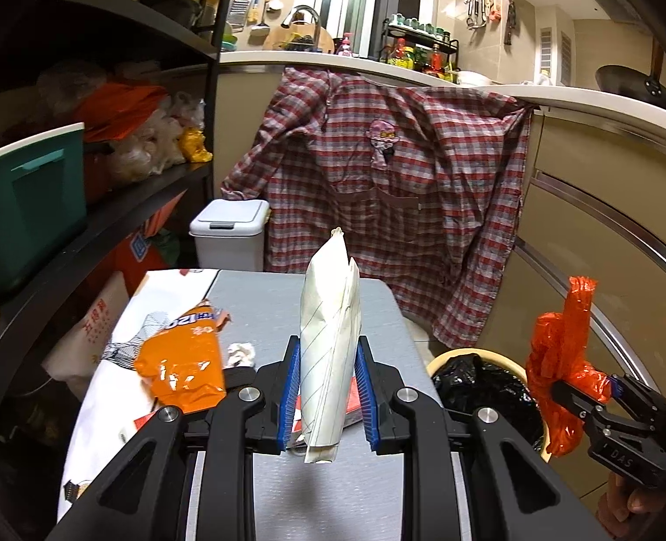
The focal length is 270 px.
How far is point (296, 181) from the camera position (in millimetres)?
835

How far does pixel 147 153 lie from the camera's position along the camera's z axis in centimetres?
45.7

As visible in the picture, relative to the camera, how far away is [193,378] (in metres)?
0.243

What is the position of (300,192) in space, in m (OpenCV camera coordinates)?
(-0.107, -0.257, 0.857)

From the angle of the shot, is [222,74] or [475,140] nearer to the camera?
[475,140]

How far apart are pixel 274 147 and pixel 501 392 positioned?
839 millimetres

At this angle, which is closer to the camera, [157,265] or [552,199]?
[552,199]

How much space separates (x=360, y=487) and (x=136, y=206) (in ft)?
1.727

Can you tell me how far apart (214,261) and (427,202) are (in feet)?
1.958

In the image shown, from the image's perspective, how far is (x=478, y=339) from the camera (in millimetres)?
667

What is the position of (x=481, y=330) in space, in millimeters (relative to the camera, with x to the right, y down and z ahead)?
(412, 163, 653)

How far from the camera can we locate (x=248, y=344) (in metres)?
0.331

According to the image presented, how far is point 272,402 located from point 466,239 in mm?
671

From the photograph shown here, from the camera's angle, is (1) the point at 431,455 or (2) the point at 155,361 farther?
(2) the point at 155,361

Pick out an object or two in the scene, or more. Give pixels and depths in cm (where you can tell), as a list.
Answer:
- white lidded bin (229, 237): 62.2 cm
- crumpled tissue (242, 355): 31.7 cm
- plaid shirt (395, 189): 75.0 cm
- grey table (329, 494): 19.8 cm
- orange snack wrapper (181, 363): 25.3 cm
- orange bag (561, 363)

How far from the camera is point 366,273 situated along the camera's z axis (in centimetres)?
94.5

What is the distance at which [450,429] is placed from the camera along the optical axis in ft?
0.217

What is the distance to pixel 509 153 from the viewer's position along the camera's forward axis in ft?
1.741
